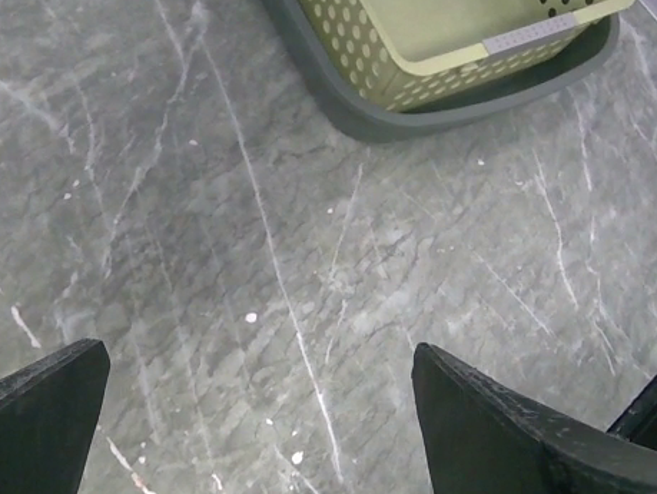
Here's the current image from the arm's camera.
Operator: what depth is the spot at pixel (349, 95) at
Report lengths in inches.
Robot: 14.5
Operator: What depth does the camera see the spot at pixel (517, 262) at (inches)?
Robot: 17.3
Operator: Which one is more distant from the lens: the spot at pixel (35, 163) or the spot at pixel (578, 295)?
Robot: spot at pixel (578, 295)
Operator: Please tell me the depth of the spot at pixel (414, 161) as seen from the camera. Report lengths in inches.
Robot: 17.4
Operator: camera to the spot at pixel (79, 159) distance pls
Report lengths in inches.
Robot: 14.5
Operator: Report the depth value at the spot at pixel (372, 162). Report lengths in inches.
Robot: 17.0
